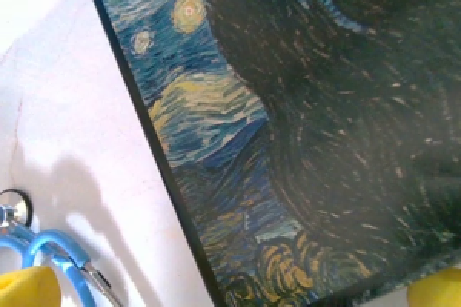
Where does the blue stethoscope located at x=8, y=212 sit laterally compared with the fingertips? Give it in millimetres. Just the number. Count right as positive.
-182
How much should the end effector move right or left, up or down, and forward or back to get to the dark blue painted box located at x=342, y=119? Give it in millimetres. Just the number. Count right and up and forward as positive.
[27, 42, 12]
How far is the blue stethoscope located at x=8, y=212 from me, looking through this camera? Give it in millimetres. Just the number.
284
